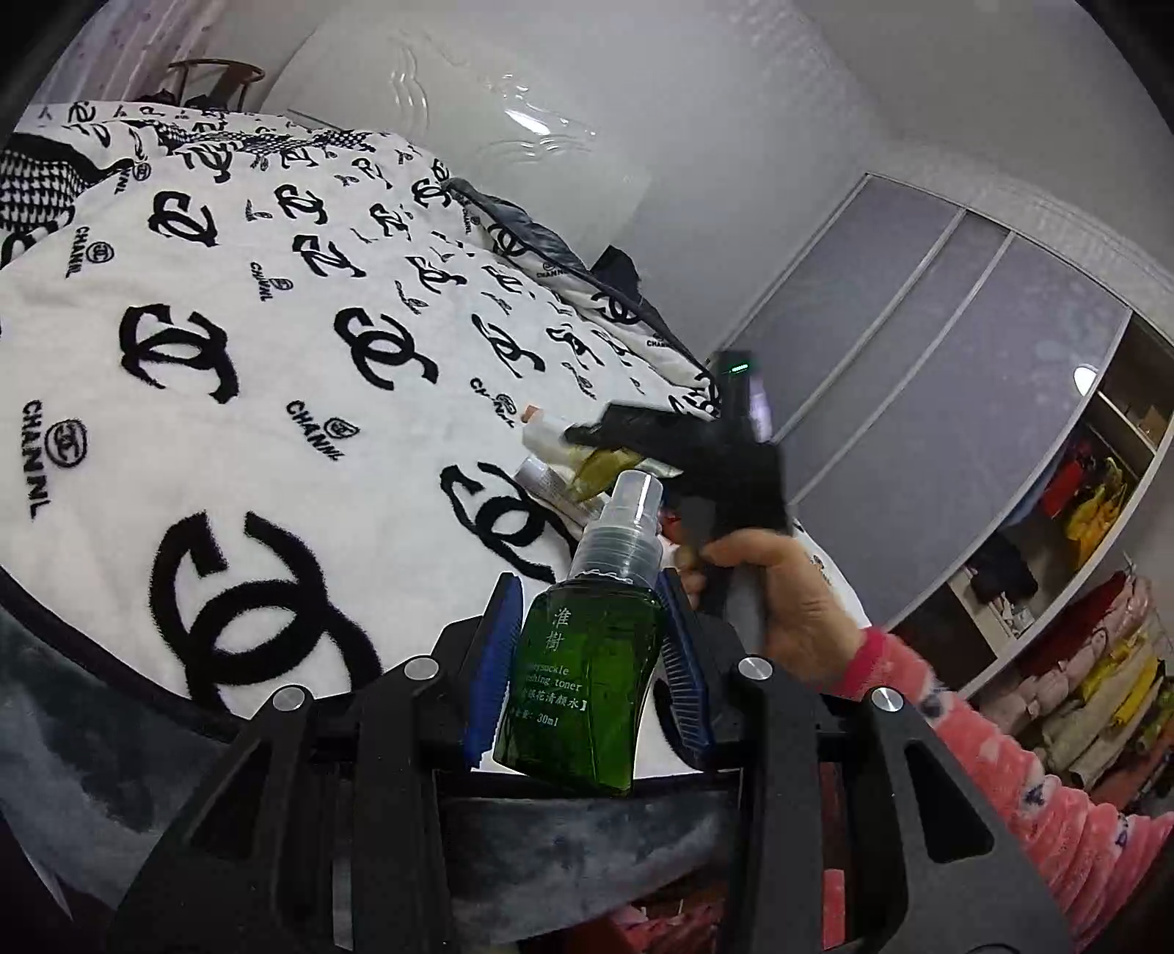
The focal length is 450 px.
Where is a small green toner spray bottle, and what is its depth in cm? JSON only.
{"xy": [588, 647], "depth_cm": 9.3}
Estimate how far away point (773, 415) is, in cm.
228.6
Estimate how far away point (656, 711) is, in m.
0.240
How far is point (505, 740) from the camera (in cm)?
8.8
